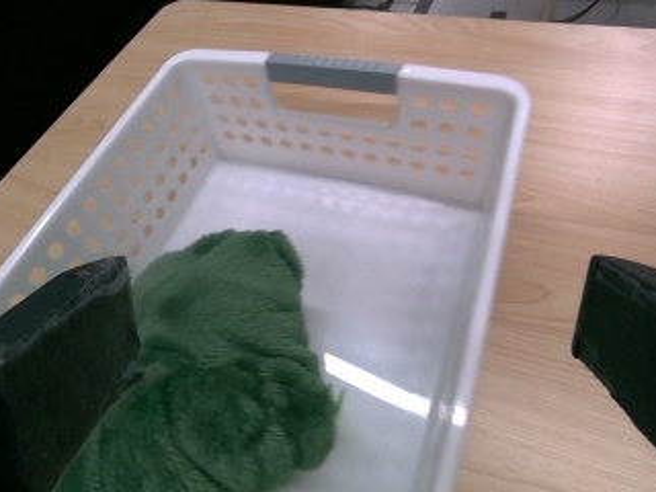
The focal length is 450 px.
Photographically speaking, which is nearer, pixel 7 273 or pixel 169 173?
pixel 7 273

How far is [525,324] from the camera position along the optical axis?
235mm

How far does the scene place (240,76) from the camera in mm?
268

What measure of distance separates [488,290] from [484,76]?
11.7cm

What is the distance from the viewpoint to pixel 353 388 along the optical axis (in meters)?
0.230

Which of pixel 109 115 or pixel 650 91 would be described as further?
pixel 109 115

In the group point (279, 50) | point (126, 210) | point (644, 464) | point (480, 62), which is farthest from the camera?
point (279, 50)

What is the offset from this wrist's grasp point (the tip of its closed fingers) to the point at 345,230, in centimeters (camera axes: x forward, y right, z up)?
(17.1, 0.5, 1.8)

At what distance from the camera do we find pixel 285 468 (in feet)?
0.573

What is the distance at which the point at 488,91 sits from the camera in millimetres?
217

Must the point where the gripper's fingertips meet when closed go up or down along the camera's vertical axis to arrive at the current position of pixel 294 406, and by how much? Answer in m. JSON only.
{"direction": "down", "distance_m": 0.058}

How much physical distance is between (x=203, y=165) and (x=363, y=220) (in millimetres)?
124

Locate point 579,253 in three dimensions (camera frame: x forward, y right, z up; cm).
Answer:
(25.2, 14.1, -0.4)

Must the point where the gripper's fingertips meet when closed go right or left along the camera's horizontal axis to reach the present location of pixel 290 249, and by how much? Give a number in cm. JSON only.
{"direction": "left", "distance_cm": 2.4}

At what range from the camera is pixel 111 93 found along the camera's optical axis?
0.409 metres

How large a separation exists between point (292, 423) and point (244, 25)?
392 millimetres

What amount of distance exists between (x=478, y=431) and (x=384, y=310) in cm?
7.6

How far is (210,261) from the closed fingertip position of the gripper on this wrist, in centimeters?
12.0

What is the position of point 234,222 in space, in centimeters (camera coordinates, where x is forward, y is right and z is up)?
(29.9, -6.3, 1.6)

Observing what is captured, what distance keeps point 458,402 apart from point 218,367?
3.80 inches

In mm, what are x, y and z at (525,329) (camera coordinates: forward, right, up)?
(233, 103, -43)

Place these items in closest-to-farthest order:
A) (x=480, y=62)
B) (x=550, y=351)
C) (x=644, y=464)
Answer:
(x=644, y=464) → (x=550, y=351) → (x=480, y=62)

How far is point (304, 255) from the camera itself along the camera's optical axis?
0.278m

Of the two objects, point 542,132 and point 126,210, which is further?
point 542,132

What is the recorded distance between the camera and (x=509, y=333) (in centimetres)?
23.3

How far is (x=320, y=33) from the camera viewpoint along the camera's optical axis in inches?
15.98

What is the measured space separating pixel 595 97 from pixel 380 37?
177 mm
